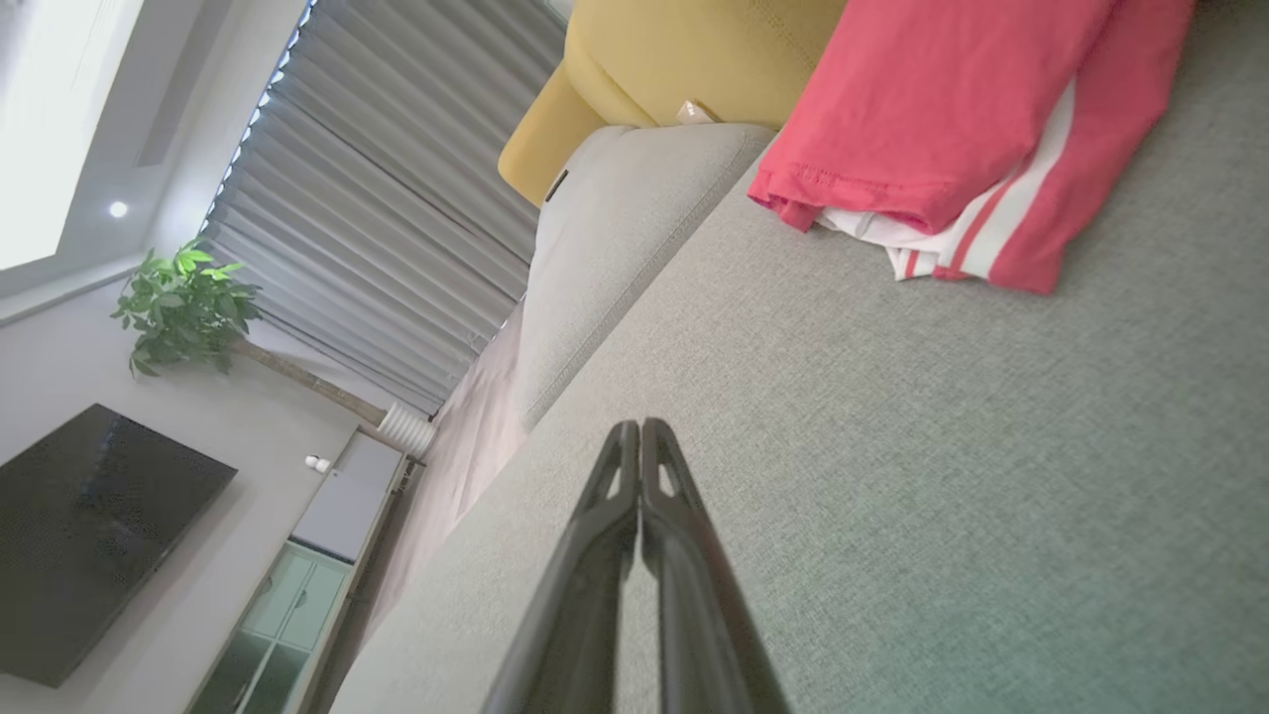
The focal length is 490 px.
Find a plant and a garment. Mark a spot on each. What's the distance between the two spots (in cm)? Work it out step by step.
Plant: pixel (183, 306), depth ≈ 282.6 cm
Garment: pixel (951, 128), depth ≈ 18.2 cm
Gap in the image plane ≈ 285.1 cm
Depth gap = 282.6 − 18.2 = 264.4 cm
Total distance = √(gap in the image plane² + depth gap²) = √(285.1² + 264.4²) = 388.8 cm
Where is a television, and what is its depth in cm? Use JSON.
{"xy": [90, 536], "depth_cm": 186.1}
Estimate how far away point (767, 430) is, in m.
0.21
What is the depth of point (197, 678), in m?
1.84
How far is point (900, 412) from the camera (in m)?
0.17
